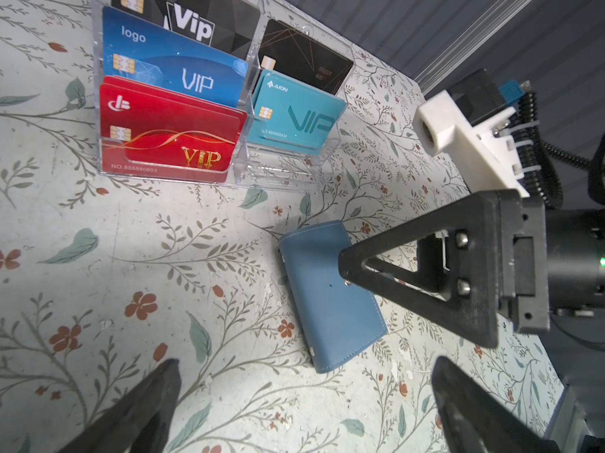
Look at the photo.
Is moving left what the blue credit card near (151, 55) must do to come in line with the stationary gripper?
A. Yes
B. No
B
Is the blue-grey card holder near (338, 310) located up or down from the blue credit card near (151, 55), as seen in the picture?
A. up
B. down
B
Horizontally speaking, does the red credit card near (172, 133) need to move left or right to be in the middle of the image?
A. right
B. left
A
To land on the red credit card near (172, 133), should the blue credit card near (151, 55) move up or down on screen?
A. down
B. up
A
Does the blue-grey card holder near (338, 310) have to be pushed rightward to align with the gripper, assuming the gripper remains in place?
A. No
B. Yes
A
